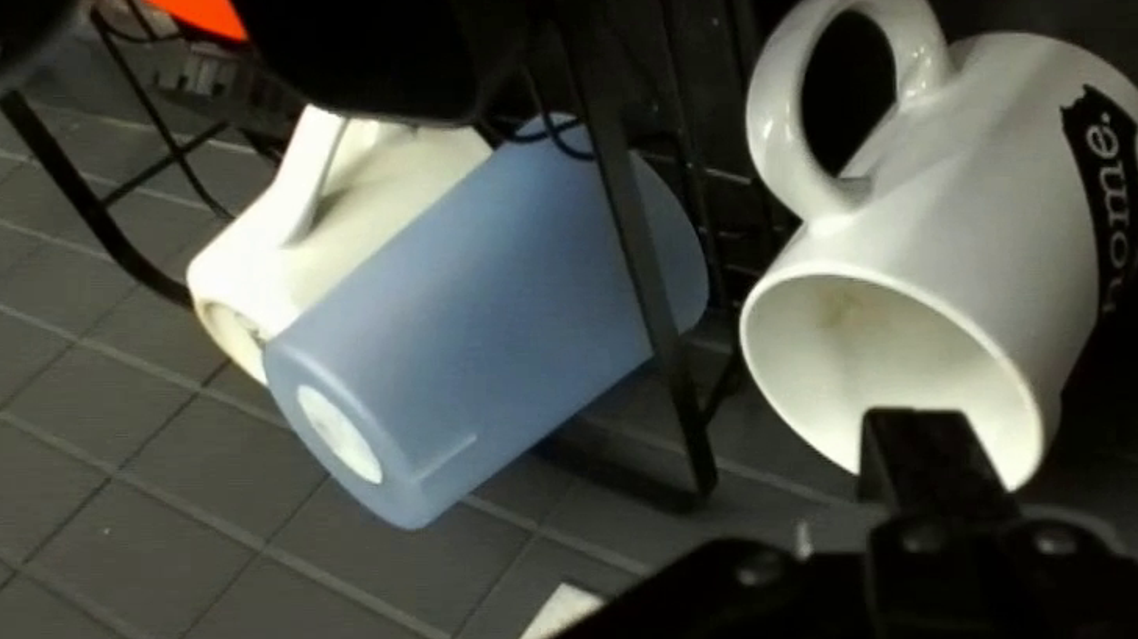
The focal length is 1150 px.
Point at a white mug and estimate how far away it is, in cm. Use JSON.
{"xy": [990, 194], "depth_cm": 28.0}
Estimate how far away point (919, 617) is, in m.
0.107
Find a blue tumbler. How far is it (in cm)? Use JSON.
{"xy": [499, 321], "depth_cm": 34.2}
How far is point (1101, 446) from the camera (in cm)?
36.4
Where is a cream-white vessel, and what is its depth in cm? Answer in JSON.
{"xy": [382, 203], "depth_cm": 38.1}
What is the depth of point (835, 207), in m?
0.283
